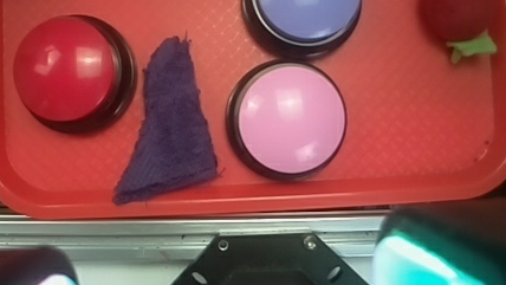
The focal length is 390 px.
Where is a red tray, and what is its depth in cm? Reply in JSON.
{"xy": [428, 160], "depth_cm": 28.8}
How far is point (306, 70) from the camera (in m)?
0.256
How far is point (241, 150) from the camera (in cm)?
26.4
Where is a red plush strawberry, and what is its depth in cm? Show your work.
Pixel: (459, 5)
Opposite edges: (425, 19), (493, 3)
Size in pixels = √((493 − 425)² + (19 − 3)²) = 70 px
Actual size ≈ 4.5 cm
Distance from the camera = focal length × actual size / size in pixels = 390 × 4.5 / 70 = 25.1 cm
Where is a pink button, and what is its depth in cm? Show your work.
Pixel: (289, 117)
Opposite edges: (227, 121), (345, 121)
Size in pixels = 345 − 227 = 118 px
Actual size ≈ 7.8 cm
Distance from the camera = focal length × actual size / size in pixels = 390 × 7.8 / 118 = 25.8 cm
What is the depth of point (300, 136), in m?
0.251
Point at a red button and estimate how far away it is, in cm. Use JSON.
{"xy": [69, 70], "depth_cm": 24.9}
